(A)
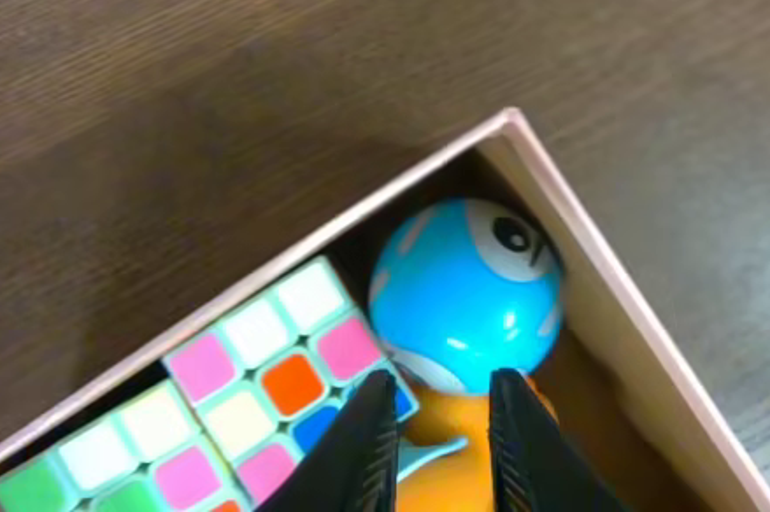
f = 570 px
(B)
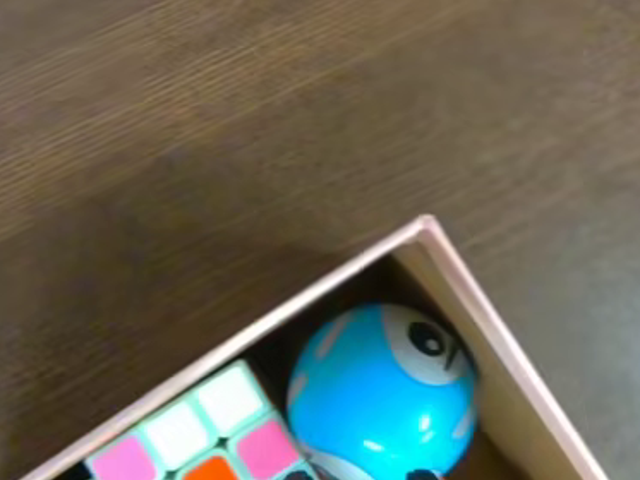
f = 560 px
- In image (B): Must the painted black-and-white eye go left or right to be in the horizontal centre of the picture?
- left
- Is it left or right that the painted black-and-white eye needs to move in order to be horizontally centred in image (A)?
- left
